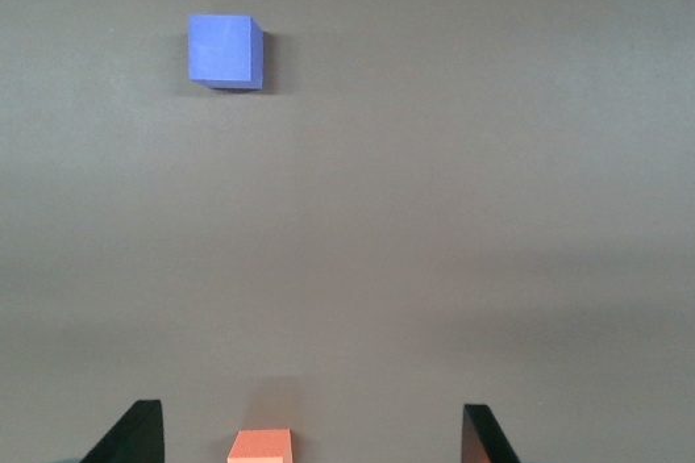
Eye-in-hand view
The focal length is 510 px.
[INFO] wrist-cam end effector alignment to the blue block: left by 104 millimetres, up by 197 millimetres
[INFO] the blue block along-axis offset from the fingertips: 342 millimetres
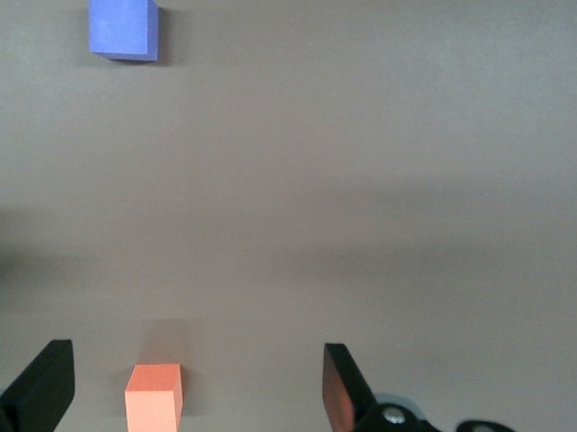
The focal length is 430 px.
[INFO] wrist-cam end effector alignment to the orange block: left by 80 millimetres, down by 219 millimetres
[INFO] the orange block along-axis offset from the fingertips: 332 millimetres
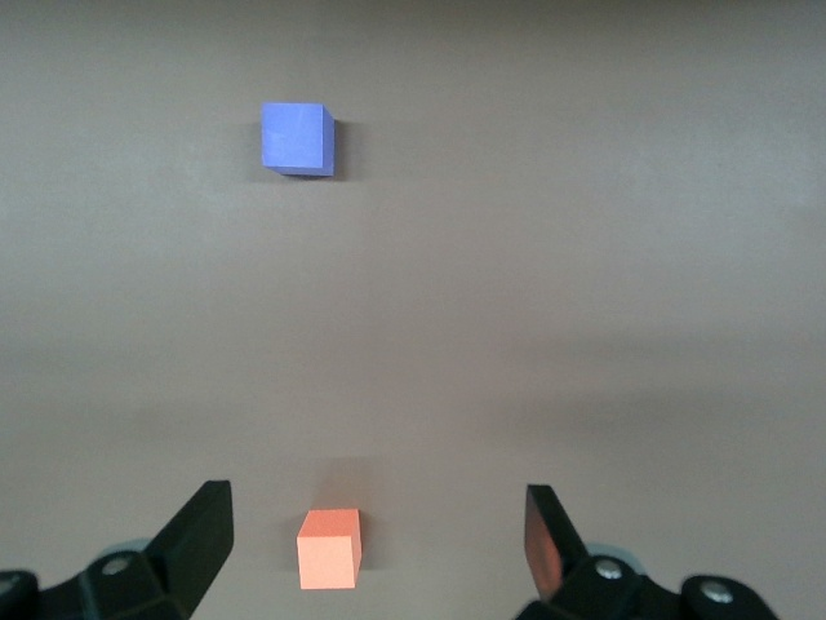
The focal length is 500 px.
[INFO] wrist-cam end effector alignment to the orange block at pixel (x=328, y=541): left by 83 millimetres, down by 236 millimetres
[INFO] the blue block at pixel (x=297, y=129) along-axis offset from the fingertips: 344 millimetres
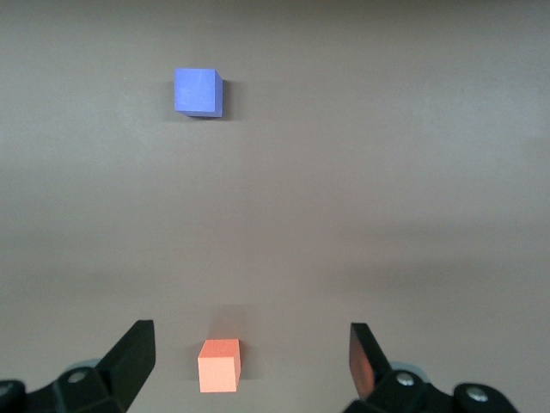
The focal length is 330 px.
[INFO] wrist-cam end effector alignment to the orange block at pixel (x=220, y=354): left by 82 millimetres, down by 233 millimetres
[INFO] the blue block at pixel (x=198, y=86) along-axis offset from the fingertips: 344 millimetres
